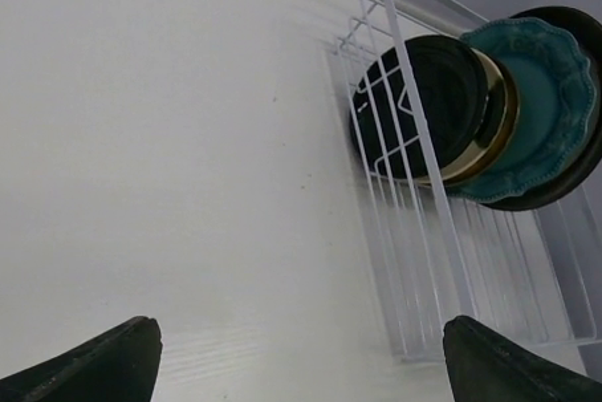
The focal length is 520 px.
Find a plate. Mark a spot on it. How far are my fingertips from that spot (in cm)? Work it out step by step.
Where the fingertips would meet: pixel (301, 326), depth: about 14.9 cm
Plate: pixel (544, 57), depth: about 53.2 cm
Forward = object depth - fingertip depth = 53.2 - 14.9 = 38.3 cm
Right of the fingertips: about 23.6 cm
Down from the fingertips: about -23.6 cm
Total distance = sqrt(forward^2 + right^2 + down^2) = sqrt(38.3^2 + 23.6^2 + (-23.6)^2) = 50.8 cm
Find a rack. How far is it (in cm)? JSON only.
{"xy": [532, 275], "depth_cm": 73.1}
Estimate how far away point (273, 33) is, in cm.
54.1
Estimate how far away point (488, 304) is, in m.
0.637
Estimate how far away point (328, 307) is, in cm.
47.0
